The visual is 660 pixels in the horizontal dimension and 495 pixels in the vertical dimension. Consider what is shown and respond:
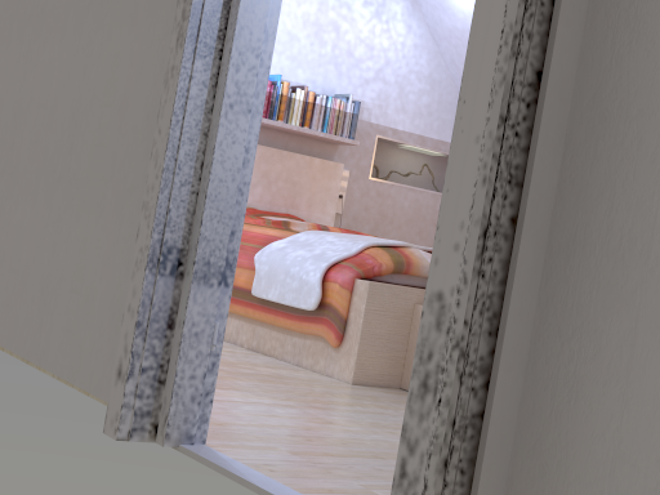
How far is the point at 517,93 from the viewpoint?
5.32 ft

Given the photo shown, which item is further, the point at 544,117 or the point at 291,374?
the point at 291,374

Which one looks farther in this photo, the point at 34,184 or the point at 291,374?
the point at 291,374

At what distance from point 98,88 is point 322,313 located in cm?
130

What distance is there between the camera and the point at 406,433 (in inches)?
61.6

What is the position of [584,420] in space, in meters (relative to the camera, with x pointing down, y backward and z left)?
(0.23, -1.53, -0.34)

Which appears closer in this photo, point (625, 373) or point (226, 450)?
point (625, 373)

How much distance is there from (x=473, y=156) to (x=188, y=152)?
37.0 inches

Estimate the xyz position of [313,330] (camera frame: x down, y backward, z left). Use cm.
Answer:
(30, -410, 6)

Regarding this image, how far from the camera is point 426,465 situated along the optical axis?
1.52 meters

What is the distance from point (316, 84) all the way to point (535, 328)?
228 inches

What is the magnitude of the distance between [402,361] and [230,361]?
1.99 ft

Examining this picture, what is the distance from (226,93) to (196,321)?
0.47 metres

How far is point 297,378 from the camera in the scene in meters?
3.83

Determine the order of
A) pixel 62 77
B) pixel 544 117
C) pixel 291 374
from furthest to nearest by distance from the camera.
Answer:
pixel 291 374
pixel 62 77
pixel 544 117

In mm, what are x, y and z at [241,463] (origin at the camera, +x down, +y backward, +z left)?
(426, -2265, 174)

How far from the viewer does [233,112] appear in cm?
235

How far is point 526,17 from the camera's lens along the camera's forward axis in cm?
162

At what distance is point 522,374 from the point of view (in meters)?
1.64

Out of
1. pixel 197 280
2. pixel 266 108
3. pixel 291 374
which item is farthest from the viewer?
pixel 266 108

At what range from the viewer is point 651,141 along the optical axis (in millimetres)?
1505

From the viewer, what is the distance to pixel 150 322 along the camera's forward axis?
233cm

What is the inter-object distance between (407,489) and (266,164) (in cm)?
556
